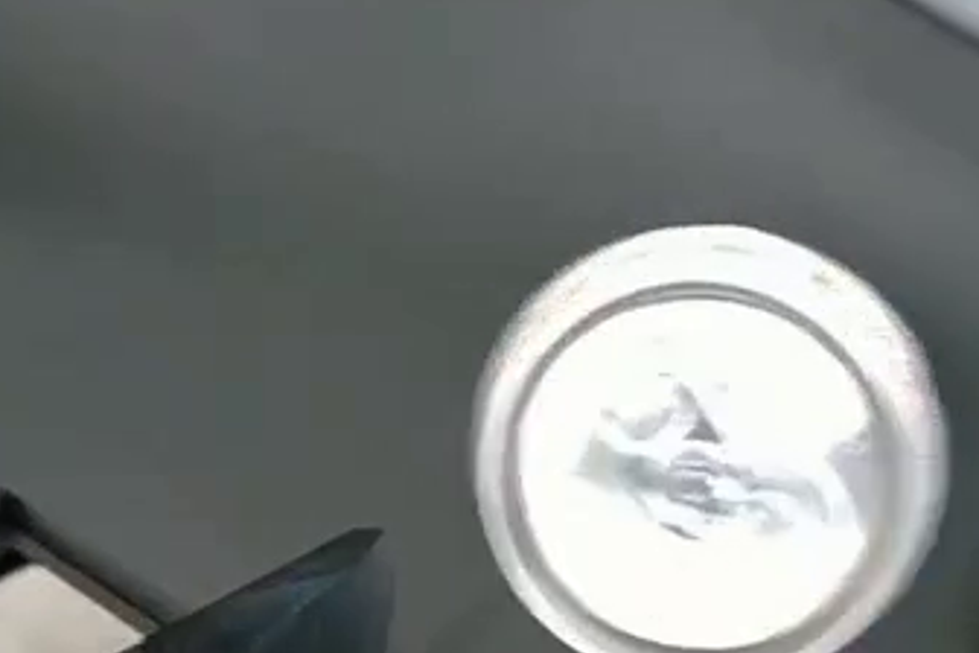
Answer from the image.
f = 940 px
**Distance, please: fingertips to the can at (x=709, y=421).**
2.8 cm

